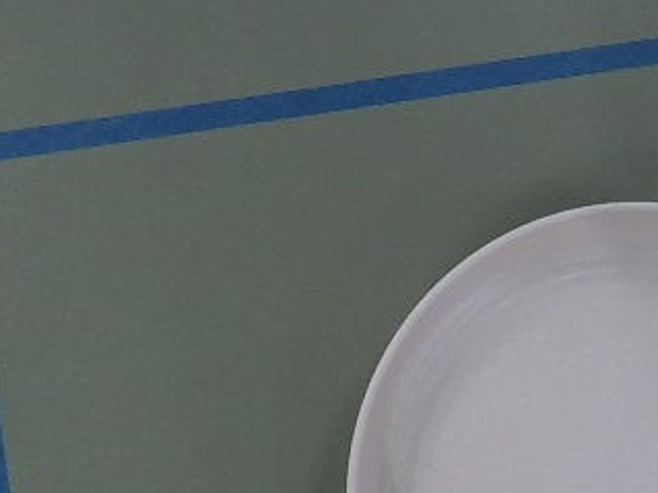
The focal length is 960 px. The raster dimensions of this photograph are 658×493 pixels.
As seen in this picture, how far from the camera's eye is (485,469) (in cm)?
33.2

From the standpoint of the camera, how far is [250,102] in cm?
35.8

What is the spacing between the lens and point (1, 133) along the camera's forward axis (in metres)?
0.357

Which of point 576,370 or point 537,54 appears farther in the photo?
point 537,54

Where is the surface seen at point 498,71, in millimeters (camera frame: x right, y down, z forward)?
(63, -65, 358)

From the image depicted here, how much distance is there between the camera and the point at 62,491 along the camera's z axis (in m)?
0.339

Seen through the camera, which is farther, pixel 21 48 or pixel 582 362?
pixel 21 48

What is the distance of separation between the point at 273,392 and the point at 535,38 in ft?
0.537

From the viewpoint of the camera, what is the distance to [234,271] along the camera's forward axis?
349 mm

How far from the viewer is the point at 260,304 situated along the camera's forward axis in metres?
0.347

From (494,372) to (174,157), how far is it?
0.456 ft

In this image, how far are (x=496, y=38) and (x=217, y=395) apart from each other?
167 mm

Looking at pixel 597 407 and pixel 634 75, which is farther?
pixel 634 75

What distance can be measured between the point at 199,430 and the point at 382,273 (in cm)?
8.6

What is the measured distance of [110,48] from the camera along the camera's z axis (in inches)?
14.21

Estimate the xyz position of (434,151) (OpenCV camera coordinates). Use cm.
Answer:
(3.9, -3.5, 35.4)

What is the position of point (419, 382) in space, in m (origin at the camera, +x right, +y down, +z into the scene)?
(0.032, 0.047, 0.330)

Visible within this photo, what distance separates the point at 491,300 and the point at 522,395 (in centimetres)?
3.6

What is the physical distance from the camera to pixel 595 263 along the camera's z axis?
1.106 feet

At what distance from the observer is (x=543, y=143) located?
13.95 inches

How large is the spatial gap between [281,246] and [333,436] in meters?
0.071
